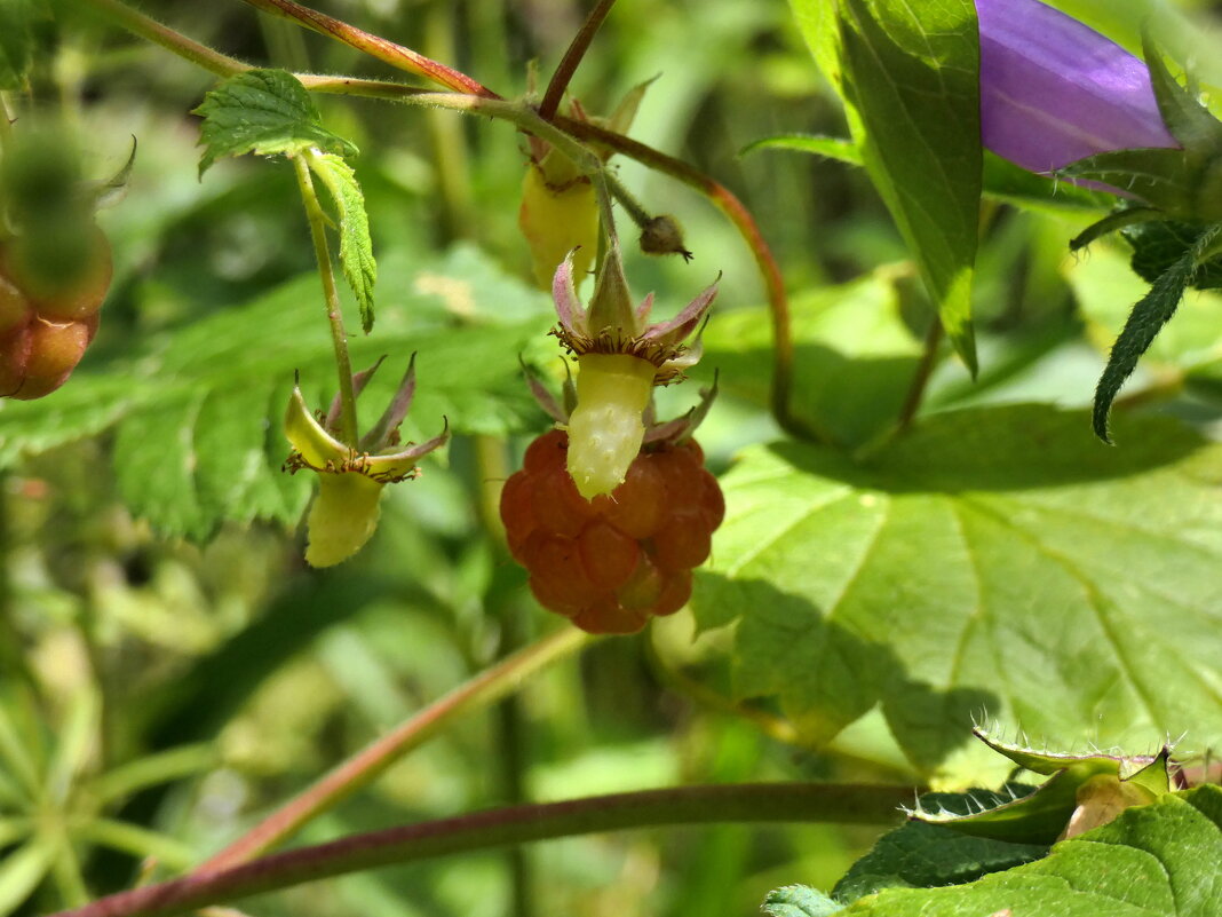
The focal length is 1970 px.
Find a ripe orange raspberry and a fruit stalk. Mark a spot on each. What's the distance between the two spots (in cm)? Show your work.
Ripe orange raspberry: at (611, 534), depth ≈ 13.9 cm
Fruit stalk: at (328, 299), depth ≈ 13.2 cm
Gap across the image ≈ 2.5 cm
Depth gap = 13.9 − 13.2 = 0.7 cm
Straight-line distance = √(gap across the image² + depth gap²) = √(2.5² + 0.7²) = 2.6 cm
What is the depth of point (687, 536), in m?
0.141
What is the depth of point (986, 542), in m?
0.172
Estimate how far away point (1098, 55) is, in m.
0.142
